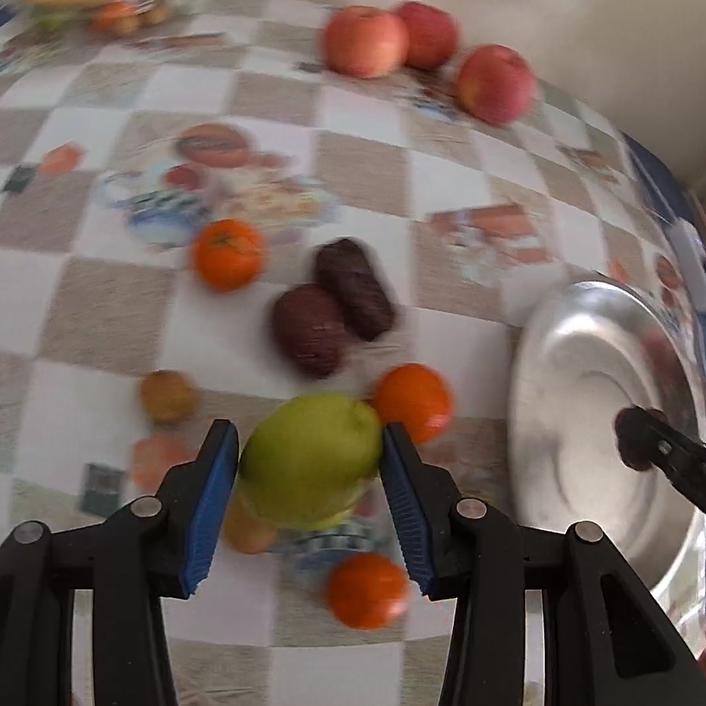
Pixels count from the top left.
Prompt: Would the right arm have the shorter reach to the orange at pixel column 228, row 254, if arms stood at the photo's left and right edges?
Response: no

Prompt: In a nearest-first ordering of the small brown fruit at pixel column 166, row 396 and the green mango by distance from the camera, would placing the green mango second be correct or wrong?
Response: wrong

Prompt: If the image were rotated 180 degrees, which side of the green mango would the small brown fruit at pixel column 166, row 396 be on, left or right?
Response: right

Prompt: If the robot grabbed the green mango when it meant to grab the small brown fruit at pixel column 166, row 396, did it err to the right or left?
Response: right

Prompt: If a function returns true when its first argument is farther from the camera, does `check(the green mango, the small brown fruit at pixel column 166, row 396)` return true?
Response: no

